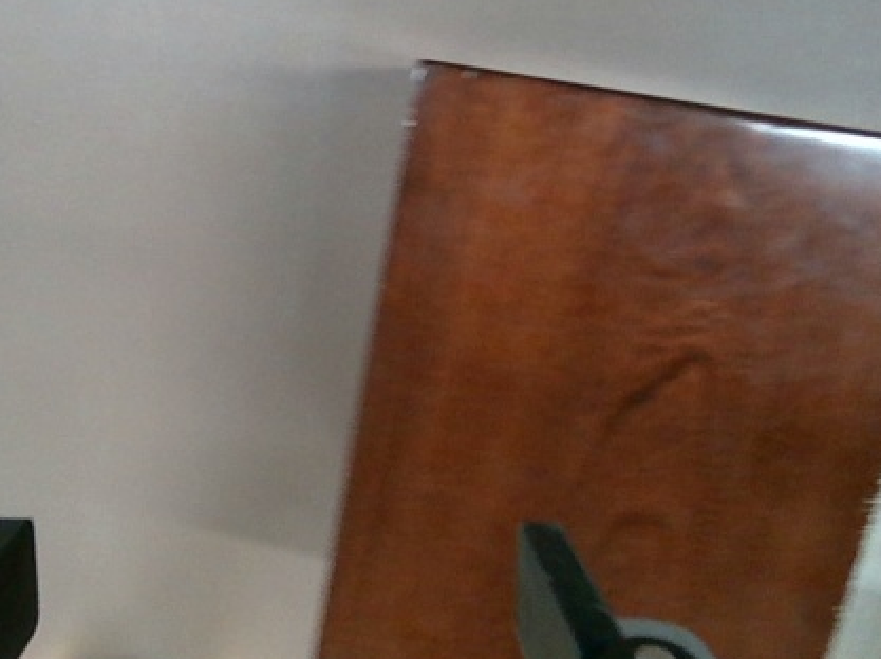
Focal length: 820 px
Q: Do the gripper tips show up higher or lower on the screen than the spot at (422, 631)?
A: higher
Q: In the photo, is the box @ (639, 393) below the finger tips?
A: no
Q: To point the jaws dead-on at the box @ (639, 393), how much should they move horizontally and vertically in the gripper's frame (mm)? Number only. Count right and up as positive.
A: (+163, -26)
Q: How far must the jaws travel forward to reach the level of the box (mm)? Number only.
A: 237
